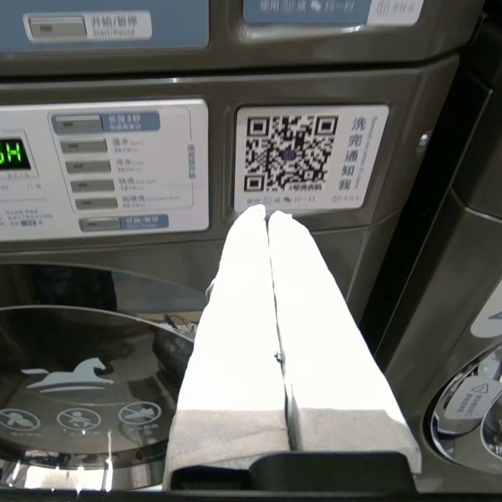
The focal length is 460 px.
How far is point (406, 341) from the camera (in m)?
0.52
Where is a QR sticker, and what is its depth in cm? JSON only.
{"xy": [291, 155], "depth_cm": 31.3}
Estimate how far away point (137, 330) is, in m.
0.45
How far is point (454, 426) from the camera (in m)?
0.62
